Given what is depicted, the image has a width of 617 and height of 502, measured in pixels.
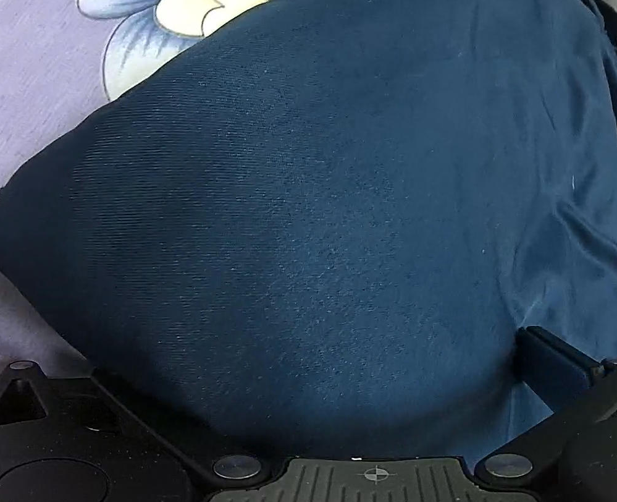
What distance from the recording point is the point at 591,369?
0.300 ft

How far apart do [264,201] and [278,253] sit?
0.011 m

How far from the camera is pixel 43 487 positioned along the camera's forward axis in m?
0.053

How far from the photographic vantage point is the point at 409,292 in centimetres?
10.6

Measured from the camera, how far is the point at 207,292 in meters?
0.087

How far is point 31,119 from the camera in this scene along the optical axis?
0.418ft

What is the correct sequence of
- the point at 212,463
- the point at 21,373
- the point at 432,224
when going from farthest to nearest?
the point at 432,224
the point at 21,373
the point at 212,463

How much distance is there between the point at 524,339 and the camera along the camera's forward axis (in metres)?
0.123

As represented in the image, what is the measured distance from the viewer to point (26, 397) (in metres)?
0.086

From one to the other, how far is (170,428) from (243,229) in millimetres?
41

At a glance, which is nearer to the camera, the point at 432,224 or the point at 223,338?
the point at 223,338

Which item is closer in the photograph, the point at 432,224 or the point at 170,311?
the point at 170,311

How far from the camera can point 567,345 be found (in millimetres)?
109

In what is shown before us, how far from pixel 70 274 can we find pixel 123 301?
14mm

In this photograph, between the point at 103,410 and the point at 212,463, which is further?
the point at 103,410

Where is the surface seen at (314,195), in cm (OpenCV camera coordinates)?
(0.1, -1.2, 9.5)

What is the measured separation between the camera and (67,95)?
13.4 centimetres

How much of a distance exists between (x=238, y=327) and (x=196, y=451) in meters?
0.026

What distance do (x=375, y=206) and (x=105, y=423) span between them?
0.080 metres

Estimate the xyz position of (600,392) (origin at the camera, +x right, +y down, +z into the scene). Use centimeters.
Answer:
(5.8, 3.0, 7.6)

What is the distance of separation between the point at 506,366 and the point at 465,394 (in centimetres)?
1.9

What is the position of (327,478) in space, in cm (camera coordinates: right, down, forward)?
(0.2, 3.4, 6.3)

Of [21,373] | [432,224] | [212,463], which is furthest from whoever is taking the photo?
[432,224]
